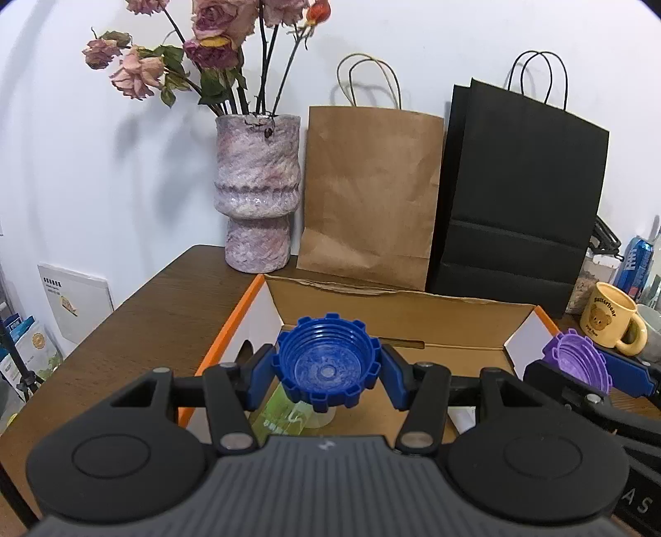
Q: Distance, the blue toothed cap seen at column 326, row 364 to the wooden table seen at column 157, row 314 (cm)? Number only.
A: 30.2
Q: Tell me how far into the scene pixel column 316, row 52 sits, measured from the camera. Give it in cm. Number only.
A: 40.4
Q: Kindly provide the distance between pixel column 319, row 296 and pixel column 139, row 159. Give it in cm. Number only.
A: 50.9
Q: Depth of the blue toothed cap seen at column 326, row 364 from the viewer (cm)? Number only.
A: 14.7
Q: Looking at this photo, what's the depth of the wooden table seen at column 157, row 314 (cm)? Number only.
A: 35.3
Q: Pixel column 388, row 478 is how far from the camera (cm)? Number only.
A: 4.8
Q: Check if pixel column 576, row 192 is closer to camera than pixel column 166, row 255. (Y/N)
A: Y
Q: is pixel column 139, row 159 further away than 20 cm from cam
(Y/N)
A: Y
